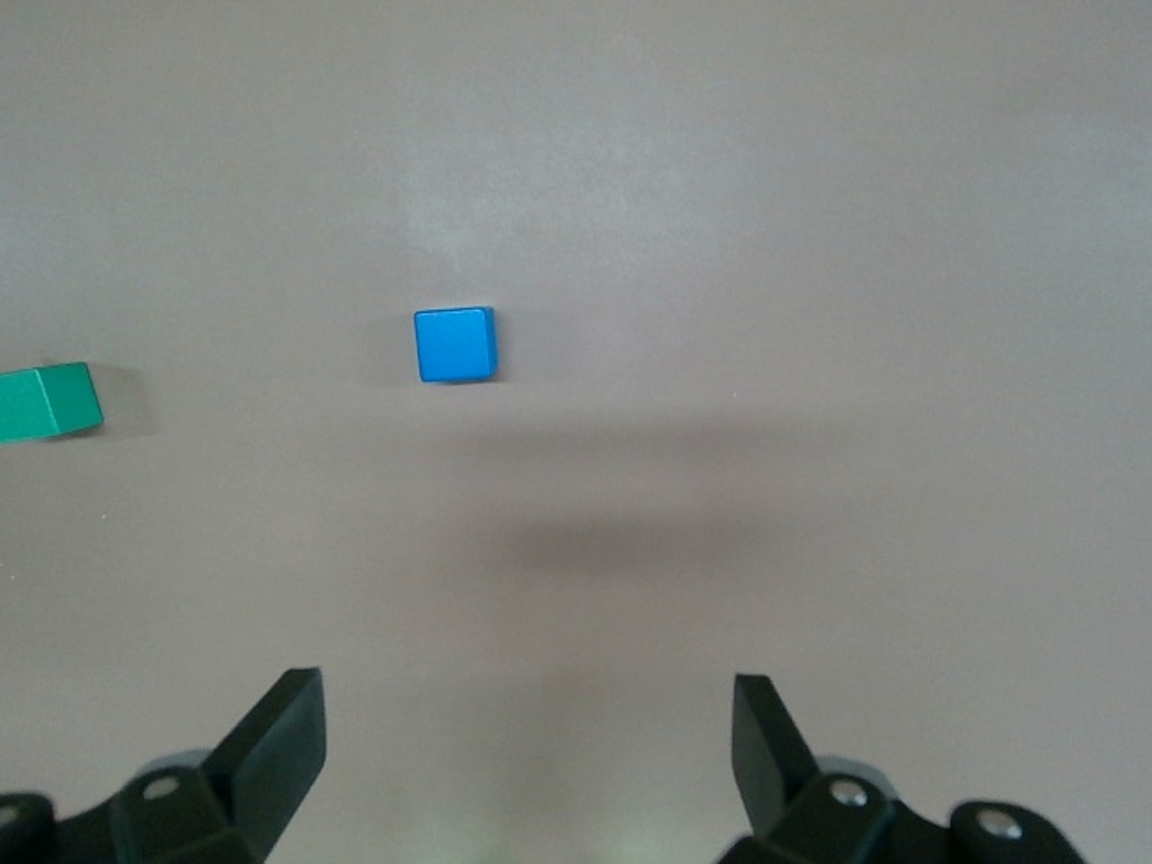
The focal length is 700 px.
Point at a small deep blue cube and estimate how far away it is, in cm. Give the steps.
Location: (454, 337)
Opposite edges: (418, 348), (495, 342)
Apparent size = sqrt((495 - 418)**2 + (348 - 342)**2) = 77 px
Real size ~ 5.4 cm
Distance = focal length * real size / apparent size = 700 * 5.4 / 77 = 49.1 cm
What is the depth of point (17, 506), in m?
0.562
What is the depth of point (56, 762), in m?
0.607
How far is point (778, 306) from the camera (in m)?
0.527
